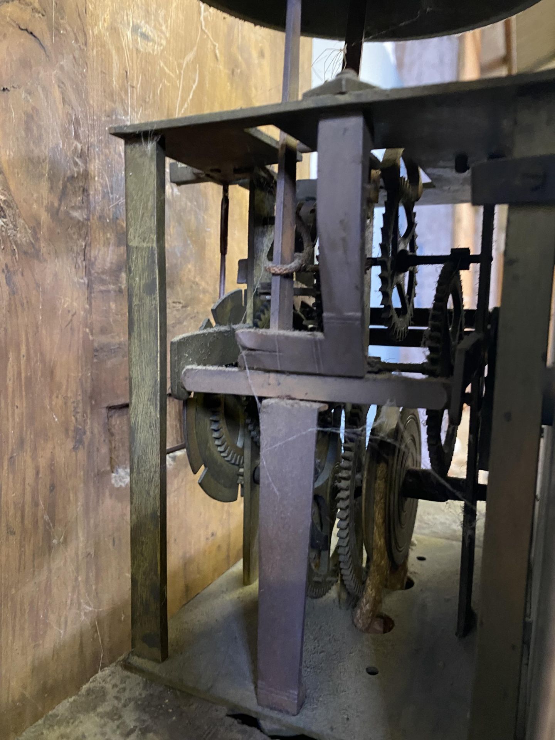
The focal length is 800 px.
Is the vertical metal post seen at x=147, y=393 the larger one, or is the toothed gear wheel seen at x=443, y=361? the vertical metal post
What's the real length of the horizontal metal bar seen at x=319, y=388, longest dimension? 7.0 centimetres
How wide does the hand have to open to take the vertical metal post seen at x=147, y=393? 1.0 centimetres
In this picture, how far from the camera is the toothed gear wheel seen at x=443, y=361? 25.3 centimetres
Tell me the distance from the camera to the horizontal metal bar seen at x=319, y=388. 21.1 centimetres
